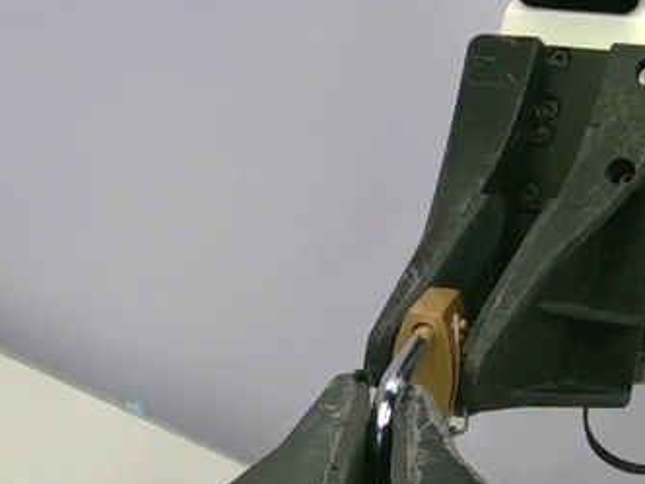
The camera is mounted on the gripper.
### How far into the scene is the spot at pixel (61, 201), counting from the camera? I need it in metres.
0.946 metres

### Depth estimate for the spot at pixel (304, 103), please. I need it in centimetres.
81.3 centimetres

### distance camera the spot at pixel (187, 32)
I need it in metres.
0.828 metres

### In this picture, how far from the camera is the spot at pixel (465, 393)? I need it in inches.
7.1 inches

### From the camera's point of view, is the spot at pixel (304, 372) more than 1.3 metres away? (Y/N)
N

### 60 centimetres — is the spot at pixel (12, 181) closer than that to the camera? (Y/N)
N

